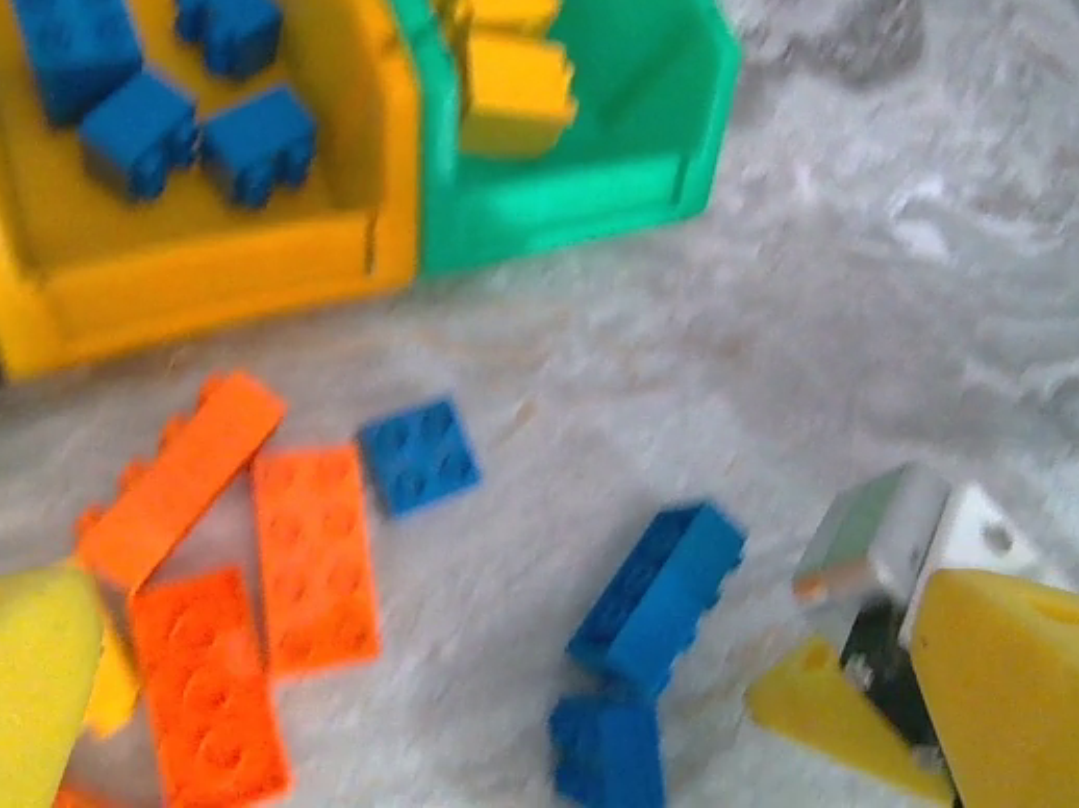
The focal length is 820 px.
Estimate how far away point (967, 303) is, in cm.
39.3
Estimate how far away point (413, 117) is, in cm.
23.5
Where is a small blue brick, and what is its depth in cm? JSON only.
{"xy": [415, 448], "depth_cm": 26.0}
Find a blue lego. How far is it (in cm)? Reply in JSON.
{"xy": [82, 48], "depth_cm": 24.0}
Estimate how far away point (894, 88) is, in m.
0.426
